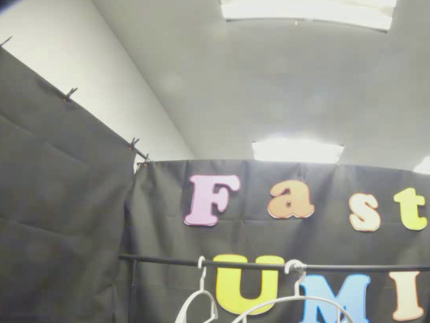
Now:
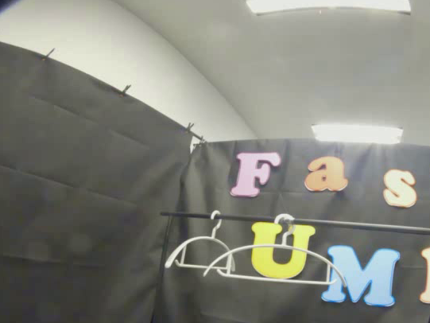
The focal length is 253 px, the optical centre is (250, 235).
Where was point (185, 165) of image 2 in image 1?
[129, 189]
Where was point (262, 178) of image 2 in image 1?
[220, 204]
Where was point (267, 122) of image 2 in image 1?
[209, 139]
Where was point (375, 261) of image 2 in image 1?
[347, 287]
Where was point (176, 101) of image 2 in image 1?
[119, 110]
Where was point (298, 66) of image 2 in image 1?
[248, 80]
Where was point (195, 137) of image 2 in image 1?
[139, 155]
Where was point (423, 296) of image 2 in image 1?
[395, 314]
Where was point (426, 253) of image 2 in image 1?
[393, 274]
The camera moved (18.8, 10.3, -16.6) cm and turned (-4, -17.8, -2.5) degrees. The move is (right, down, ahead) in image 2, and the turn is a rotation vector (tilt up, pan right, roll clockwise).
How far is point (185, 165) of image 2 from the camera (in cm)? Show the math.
Match in image 1: (129, 189)
Lens distortion: too large to triangulate
Depth by eye: about 170.8 cm
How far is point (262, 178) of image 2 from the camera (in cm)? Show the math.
Match in image 1: (220, 204)
Lens distortion: too large to triangulate
Depth by eye: about 149.7 cm
